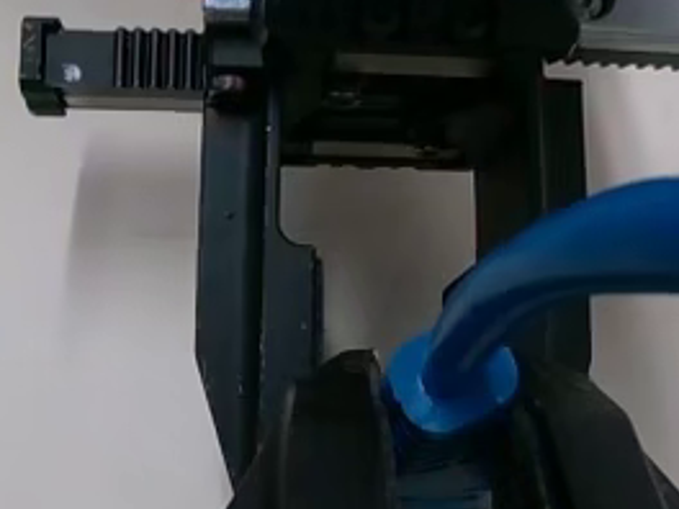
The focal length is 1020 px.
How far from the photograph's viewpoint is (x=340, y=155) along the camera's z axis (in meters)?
0.145

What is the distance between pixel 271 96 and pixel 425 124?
0.077 feet

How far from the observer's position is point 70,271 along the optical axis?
16.3cm

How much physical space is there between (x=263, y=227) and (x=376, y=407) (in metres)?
0.048

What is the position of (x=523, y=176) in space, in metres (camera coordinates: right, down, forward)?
(0.023, -0.010, 0.128)

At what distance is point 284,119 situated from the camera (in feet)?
0.418

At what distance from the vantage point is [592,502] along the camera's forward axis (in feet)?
0.230

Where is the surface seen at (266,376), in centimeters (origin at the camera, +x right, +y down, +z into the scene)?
(-0.9, 1.5, 12.0)

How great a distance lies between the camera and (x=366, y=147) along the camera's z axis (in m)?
0.143

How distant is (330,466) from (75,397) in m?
0.088

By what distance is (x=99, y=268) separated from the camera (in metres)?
0.163

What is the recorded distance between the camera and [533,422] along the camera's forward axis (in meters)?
0.078

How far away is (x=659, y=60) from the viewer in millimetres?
135

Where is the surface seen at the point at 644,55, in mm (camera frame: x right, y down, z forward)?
(39, -26, 133)

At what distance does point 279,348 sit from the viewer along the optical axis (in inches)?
4.75
